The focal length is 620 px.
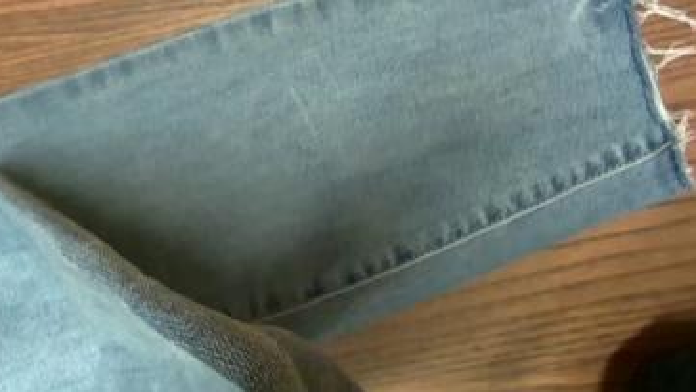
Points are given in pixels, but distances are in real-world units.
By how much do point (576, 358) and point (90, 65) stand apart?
27.4 centimetres

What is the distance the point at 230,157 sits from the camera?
0.298m

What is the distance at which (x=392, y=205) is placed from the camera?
301 millimetres

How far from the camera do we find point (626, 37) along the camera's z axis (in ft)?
0.963

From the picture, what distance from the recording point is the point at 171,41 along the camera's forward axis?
0.292m

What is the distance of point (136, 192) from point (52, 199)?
0.043 m

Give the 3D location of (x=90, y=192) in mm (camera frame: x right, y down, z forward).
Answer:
(-128, -2, 297)

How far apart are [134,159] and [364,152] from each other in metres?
0.112

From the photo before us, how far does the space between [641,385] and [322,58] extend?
0.197 m

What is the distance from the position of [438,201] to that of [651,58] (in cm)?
11.4

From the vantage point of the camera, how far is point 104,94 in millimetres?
293

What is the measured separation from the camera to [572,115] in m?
0.295

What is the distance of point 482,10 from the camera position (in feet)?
0.951

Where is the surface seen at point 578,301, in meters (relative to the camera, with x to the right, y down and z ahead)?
(0.108, 0.050, 0.304)

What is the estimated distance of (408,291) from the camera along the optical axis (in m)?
0.302

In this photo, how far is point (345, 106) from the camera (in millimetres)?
294

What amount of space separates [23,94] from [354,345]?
205mm

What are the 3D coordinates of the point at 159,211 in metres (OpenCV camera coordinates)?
(-0.093, 0.008, 0.300)
